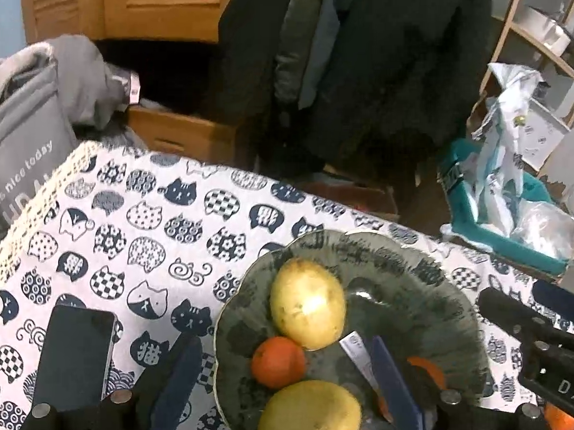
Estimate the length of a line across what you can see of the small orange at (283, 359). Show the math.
Physical size: about 4.6 cm
Opposite edges: (251, 374), (303, 350)
Size in pixels = sqrt((303 - 251)^2 + (374 - 350)^2) = 57 px
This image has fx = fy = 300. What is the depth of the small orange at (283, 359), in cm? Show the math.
Depth = focal length * physical size / size in pixels = 300 * 4.6 / 57 = 24.2 cm
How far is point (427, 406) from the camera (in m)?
0.071
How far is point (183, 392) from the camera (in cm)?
8.9
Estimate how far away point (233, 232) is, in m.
0.317
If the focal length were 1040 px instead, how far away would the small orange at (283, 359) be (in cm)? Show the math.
Depth = focal length * physical size / size in pixels = 1040 * 4.6 / 57 = 83.9 cm
